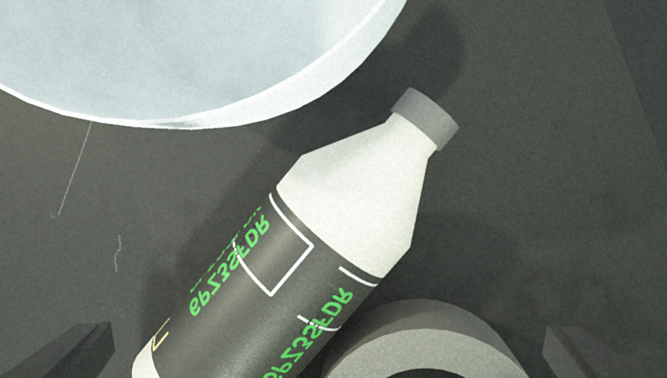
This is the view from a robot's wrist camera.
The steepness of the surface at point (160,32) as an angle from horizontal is 0°.
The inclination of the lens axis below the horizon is 84°.
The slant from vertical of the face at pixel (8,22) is 7°.
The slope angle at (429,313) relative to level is 90°.
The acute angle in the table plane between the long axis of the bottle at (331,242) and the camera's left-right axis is 50°.
